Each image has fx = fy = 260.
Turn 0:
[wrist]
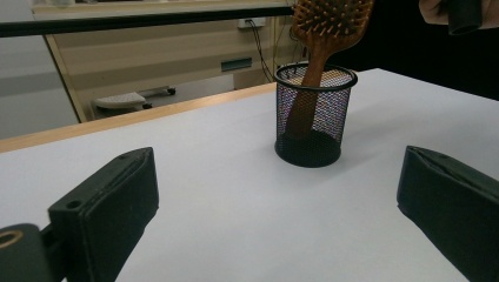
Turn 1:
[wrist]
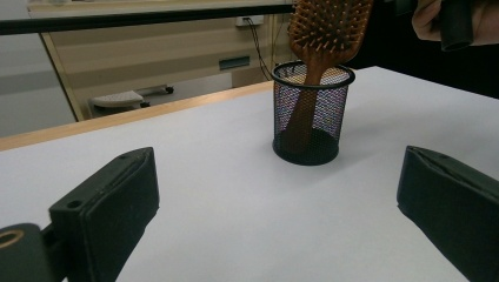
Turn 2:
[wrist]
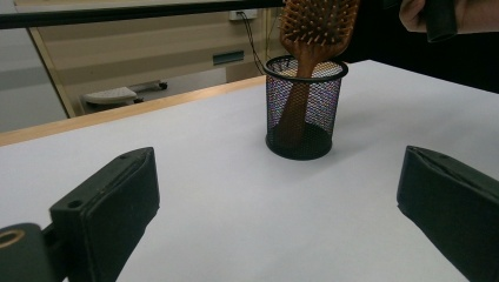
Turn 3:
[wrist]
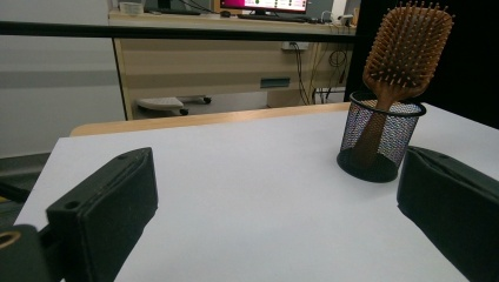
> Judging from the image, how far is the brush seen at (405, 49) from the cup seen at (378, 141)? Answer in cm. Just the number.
12.6
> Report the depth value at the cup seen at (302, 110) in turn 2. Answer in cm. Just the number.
26.4
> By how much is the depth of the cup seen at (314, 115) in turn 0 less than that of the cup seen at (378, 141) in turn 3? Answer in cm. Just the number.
4.5
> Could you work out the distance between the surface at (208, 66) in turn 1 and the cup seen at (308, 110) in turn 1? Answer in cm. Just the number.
133.1
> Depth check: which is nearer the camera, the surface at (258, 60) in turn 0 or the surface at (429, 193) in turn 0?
surface at (429, 193) in turn 0
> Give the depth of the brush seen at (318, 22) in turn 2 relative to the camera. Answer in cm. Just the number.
27.6
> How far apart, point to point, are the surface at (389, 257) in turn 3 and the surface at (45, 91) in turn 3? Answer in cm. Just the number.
142.9
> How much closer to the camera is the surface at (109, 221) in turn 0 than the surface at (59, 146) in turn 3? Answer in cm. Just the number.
29.4
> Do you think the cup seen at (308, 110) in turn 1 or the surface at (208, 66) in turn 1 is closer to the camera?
cup seen at (308, 110) in turn 1
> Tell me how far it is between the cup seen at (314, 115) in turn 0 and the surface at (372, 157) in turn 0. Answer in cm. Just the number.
10.5
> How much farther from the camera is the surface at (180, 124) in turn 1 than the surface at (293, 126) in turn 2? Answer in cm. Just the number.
11.2
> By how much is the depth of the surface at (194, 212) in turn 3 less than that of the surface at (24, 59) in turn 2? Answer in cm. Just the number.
77.7
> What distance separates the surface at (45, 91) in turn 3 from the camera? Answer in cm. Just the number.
114.3
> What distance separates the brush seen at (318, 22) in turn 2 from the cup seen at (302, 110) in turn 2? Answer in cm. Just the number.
10.0
